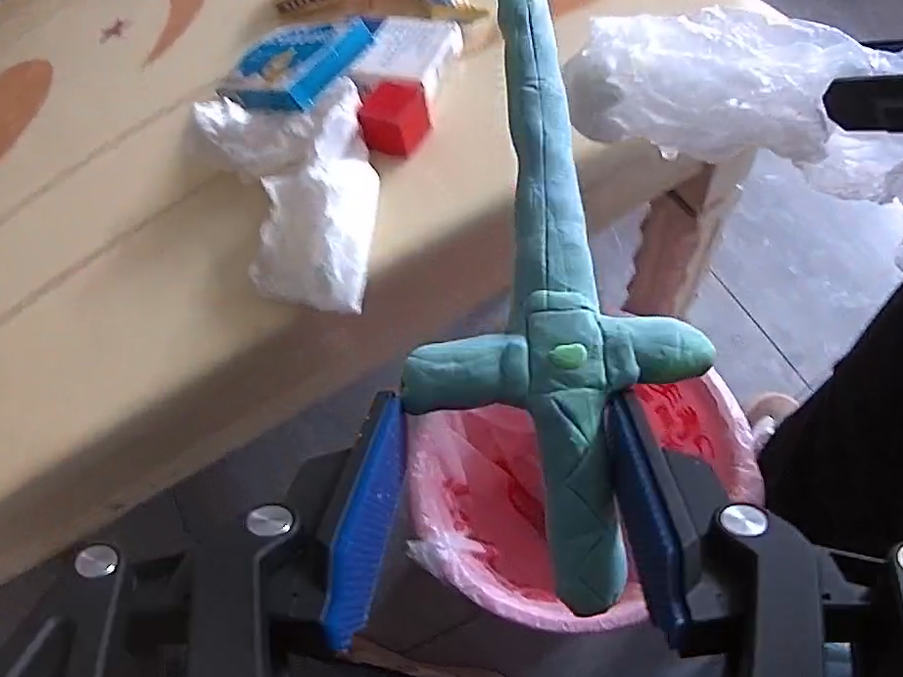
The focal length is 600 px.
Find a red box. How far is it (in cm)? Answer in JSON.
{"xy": [394, 120], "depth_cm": 31.2}
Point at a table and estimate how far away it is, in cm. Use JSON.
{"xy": [49, 261], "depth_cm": 31.1}
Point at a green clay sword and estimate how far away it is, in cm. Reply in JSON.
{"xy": [548, 178], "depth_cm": 13.8}
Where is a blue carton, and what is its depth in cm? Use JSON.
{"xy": [302, 62], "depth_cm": 30.6}
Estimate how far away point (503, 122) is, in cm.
35.0
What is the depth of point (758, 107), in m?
0.170
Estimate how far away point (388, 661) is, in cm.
50.8
